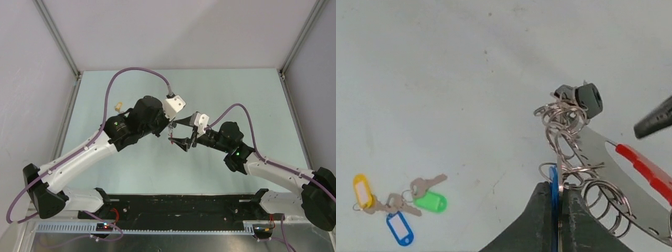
distance from camera to the table at <457, 45> (metres)? No need to be exact. Format: JSON
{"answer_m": 0.47}

Tell me how far it is between the blue tag at <554, 211> and the table at <457, 45>. Give it in metres. No need to be exact. Format: JSON
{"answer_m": 0.39}

please estimate depth for the blue tag at <554, 211>
Give it in metres. No need to be exact. Format: JSON
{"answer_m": 0.11}

For this image, determine the depth of the surface at <351, 123>. Give it in metres. No need to be exact. Format: JSON
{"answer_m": 0.54}

The surface at <399, 137> and the surface at <608, 28>: distance (metres)? No need to be exact. Format: JSON
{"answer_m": 0.30}

Looking at this photo, would you say the surface at <608, 28> is nearer to the camera than the surface at <405, 193>? Format: JSON
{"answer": true}

Give me the direct distance from the surface at <564, 188> to the surface at <405, 193>. Give it in metres. No need to be exact. Format: JSON
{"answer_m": 0.39}

